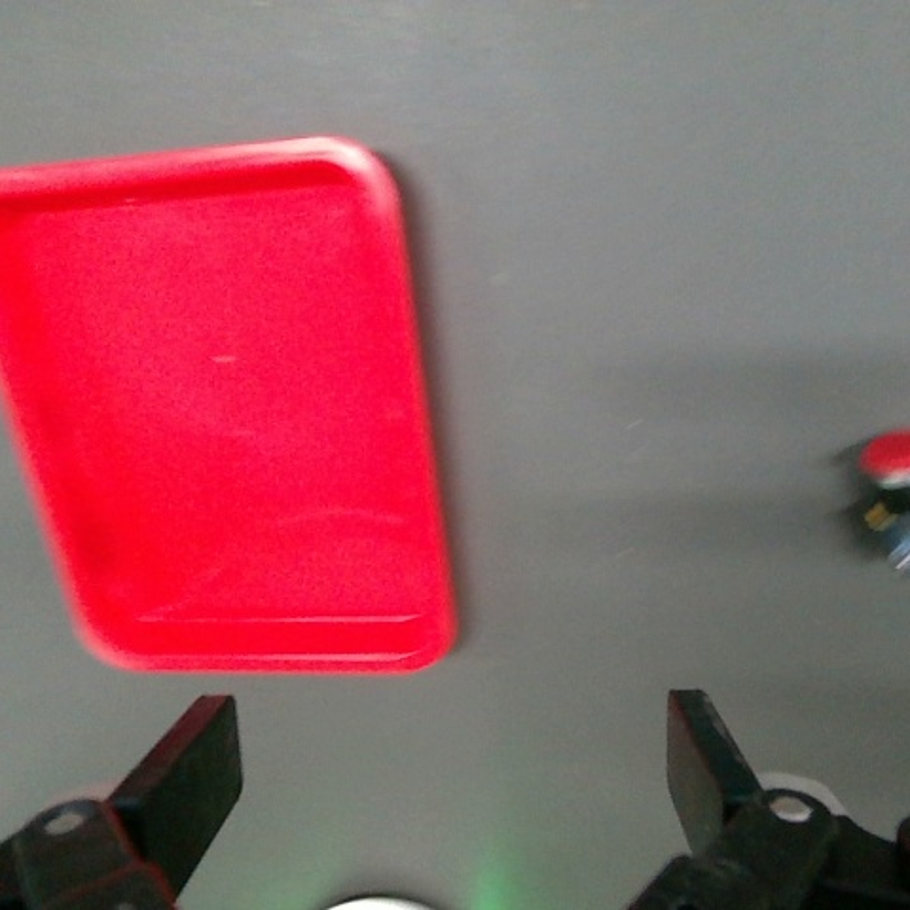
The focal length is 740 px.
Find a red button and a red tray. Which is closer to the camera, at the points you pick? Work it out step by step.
Red button: pixel (899, 454), depth ≈ 40.4 cm
Red tray: pixel (196, 313), depth ≈ 44.5 cm
Depths: 40.4 < 44.5
Answer: red button
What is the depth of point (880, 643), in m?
0.473
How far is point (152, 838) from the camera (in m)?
0.115
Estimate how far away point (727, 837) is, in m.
0.100
